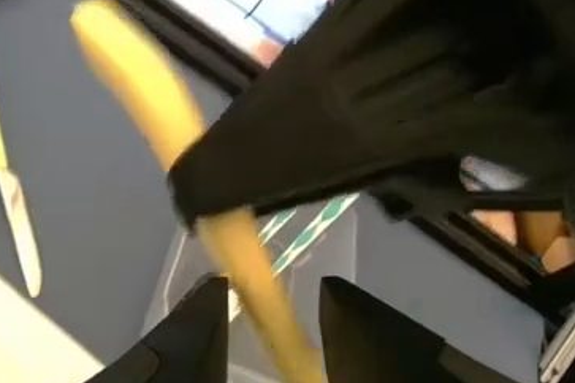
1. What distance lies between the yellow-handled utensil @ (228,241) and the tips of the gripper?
About 0.6 inches.
